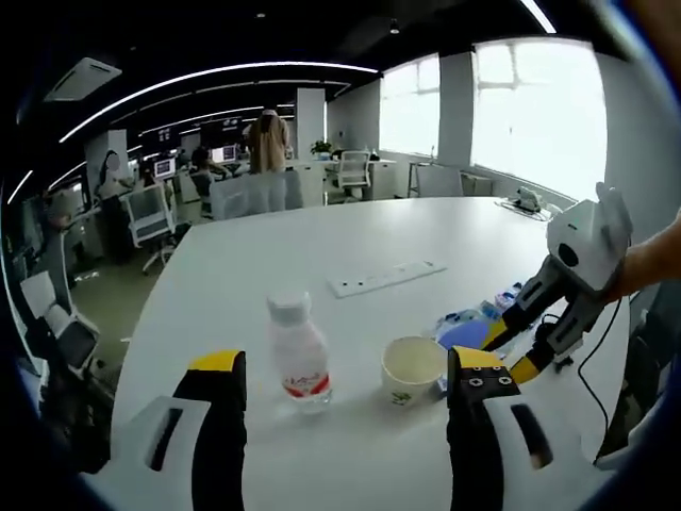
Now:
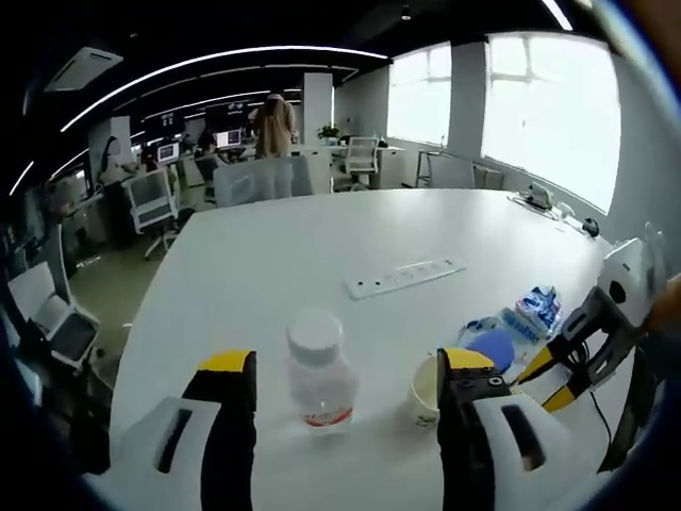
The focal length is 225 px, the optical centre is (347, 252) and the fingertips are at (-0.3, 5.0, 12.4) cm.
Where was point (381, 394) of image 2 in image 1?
[360, 377]
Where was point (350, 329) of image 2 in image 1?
[333, 323]
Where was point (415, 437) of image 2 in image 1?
[391, 414]
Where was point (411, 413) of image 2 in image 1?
[385, 391]
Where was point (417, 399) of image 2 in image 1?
[390, 376]
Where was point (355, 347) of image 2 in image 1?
[337, 337]
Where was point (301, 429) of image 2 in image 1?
[288, 409]
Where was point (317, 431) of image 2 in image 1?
[302, 408]
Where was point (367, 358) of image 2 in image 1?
[348, 346]
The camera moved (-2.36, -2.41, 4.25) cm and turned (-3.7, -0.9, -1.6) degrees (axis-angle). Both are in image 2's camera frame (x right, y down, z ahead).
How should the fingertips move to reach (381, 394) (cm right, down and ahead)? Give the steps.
Match in image 1: (360, 377)
Lens distortion: too large to triangulate
Depth by eye ≈ 23.6 cm
Right of the camera ≈ 4.2 cm
Down from the camera ≈ 17.5 cm
From the fingertips = (right, down, depth) − fingertips = (4.2, 17.5, 23.6) − (-0.3, 5.0, 12.4) = (4.5, 12.5, 11.2) cm
If I closed now, would that point be between the fingertips? no
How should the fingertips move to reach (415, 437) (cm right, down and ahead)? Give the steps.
Match in image 1: (391, 414)
Lens distortion: too large to triangulate
Depth by eye ≈ 18.2 cm
Right of the camera ≈ 7.8 cm
Down from the camera ≈ 20.9 cm
From the fingertips = (right, down, depth) − fingertips = (7.8, 20.9, 18.2) − (-0.3, 5.0, 12.4) = (8.1, 15.9, 5.8) cm
If I closed now, would that point be between the fingertips? no
